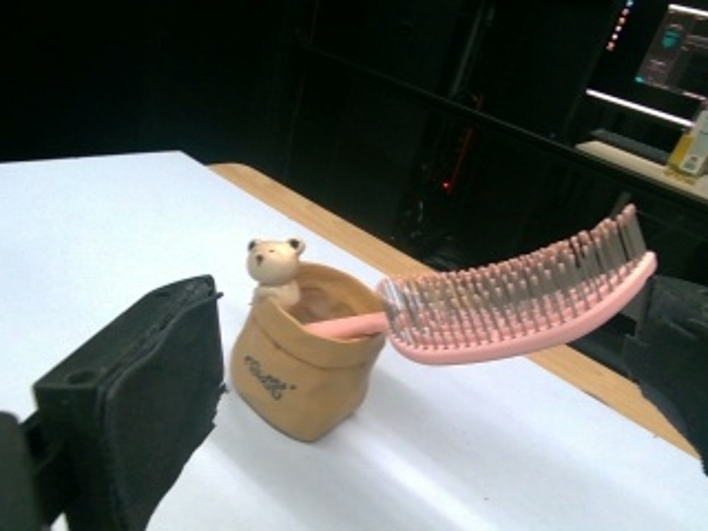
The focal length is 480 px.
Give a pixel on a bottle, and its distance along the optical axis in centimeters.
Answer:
(706, 133), 100.8 centimeters

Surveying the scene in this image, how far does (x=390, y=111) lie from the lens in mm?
1505

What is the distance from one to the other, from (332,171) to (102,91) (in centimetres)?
71.3

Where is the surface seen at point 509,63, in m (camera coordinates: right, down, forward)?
(0.586, -0.760, 1.764)

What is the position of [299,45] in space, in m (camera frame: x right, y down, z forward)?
(-0.148, -0.611, 1.343)

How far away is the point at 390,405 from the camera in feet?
1.048

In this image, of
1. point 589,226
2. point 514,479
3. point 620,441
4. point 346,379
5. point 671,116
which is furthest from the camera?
point 589,226

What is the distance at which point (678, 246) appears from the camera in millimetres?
1481

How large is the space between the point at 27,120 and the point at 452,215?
1.511 m

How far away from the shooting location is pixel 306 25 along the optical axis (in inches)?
52.73

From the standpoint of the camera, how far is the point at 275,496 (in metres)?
0.244

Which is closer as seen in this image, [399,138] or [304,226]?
[304,226]

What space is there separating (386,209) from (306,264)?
1.369 meters

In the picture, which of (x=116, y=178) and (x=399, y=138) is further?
(x=399, y=138)

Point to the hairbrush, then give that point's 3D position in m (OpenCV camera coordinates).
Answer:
(521, 304), at (0.068, 0.016, 0.193)

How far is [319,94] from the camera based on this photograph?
1476mm

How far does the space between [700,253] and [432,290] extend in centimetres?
162.9

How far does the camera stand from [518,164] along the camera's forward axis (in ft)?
5.482

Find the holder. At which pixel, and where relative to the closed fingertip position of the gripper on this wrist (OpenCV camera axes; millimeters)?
[306,355], offset (-40, 39, 135)

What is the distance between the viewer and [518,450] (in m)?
0.310
